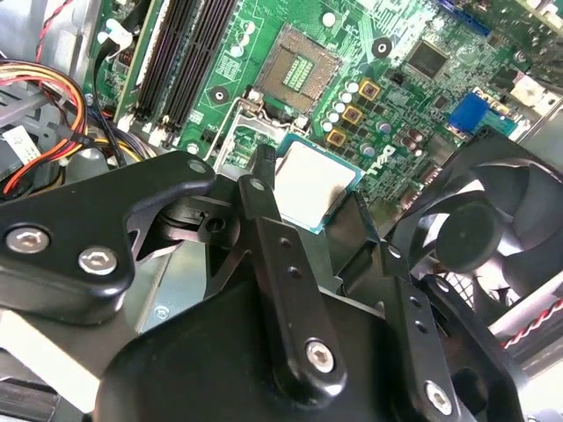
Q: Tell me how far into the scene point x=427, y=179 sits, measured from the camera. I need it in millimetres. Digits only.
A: 257
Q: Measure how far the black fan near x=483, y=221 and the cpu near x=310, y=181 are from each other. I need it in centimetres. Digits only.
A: 8.5
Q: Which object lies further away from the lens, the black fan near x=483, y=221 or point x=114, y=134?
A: point x=114, y=134
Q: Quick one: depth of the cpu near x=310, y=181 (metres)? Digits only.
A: 0.148
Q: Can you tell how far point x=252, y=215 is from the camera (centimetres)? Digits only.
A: 9.6
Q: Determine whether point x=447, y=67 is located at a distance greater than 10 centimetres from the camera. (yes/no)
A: yes
